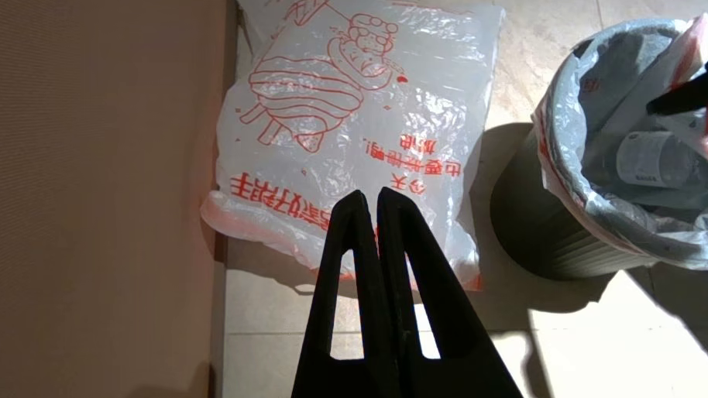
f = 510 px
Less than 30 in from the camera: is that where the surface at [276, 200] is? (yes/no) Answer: yes
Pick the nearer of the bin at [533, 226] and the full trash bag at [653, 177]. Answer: the full trash bag
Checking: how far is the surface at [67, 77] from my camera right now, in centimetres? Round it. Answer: approx. 29 cm
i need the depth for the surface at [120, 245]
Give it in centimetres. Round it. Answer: approx. 36 cm
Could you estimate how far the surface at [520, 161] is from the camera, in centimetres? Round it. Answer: approx. 67 cm
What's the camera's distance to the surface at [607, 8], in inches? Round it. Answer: approx. 39 in
